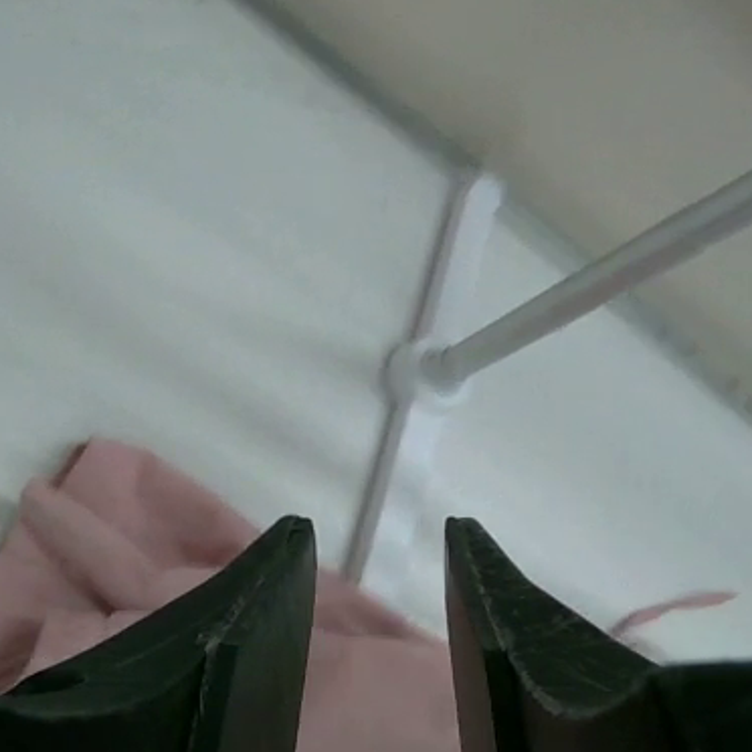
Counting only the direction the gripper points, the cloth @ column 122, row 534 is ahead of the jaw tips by 14.6 centimeters.
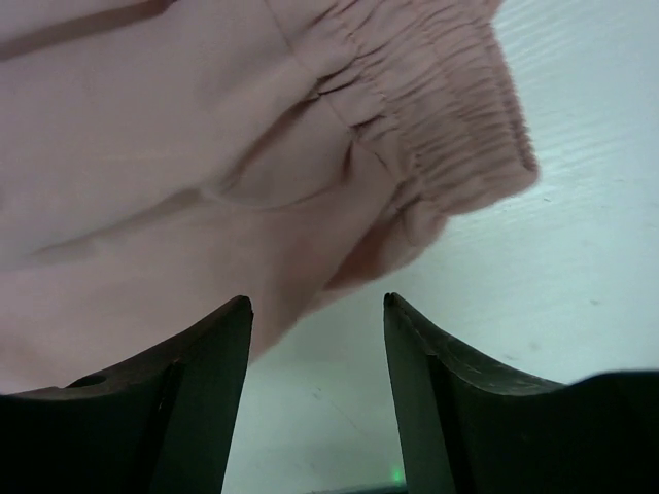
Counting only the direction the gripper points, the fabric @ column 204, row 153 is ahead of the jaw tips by 4.4 centimeters.
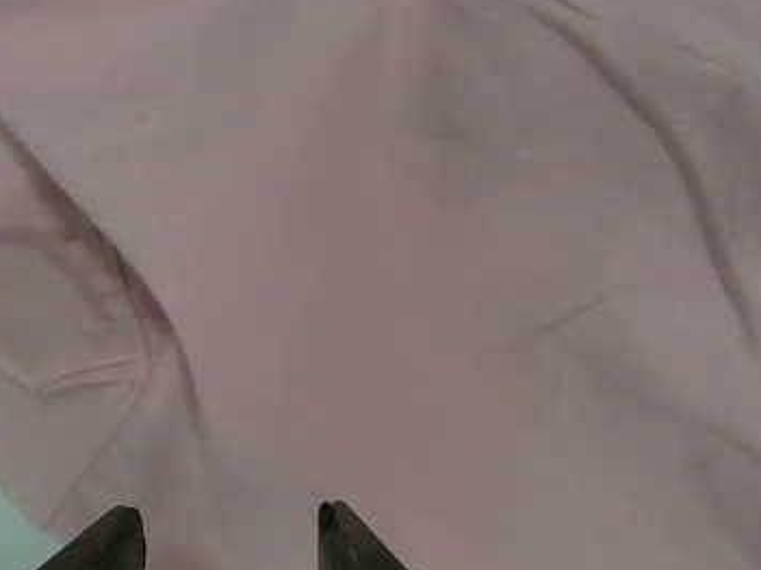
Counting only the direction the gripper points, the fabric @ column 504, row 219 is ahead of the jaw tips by 11.5 centimeters.
